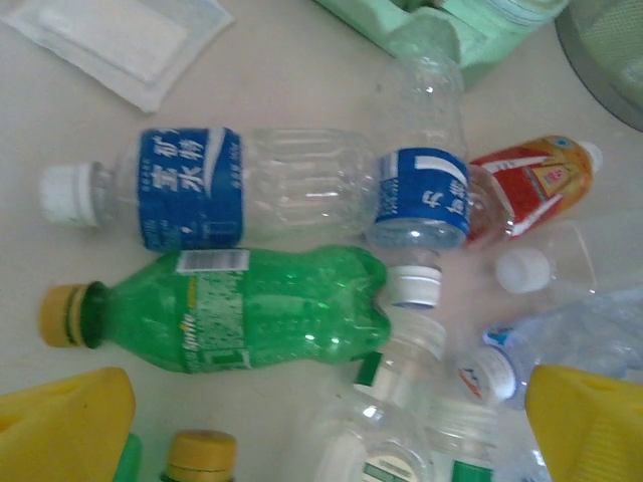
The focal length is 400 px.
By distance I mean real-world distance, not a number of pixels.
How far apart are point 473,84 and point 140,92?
0.261m

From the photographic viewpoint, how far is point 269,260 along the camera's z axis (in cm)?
18.5

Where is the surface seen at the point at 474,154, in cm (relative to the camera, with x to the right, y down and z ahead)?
(12.4, -7.0, 31.9)

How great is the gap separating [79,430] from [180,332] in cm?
9.3

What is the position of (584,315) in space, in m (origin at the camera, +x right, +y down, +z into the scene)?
(0.203, 0.058, 0.302)

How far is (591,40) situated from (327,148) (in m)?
0.334

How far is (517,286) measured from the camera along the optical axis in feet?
0.897

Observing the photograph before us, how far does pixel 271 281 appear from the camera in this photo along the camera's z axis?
0.177 metres

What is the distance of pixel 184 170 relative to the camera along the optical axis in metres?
0.177

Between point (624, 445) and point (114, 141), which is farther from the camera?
point (114, 141)

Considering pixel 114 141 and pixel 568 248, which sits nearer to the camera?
pixel 114 141

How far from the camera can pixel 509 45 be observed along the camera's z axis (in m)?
0.280

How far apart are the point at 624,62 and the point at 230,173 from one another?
0.383 m

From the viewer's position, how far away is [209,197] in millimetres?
180

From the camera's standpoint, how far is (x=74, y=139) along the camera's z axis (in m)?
0.226

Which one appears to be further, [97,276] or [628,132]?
[628,132]

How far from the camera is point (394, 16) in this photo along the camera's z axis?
0.877 feet

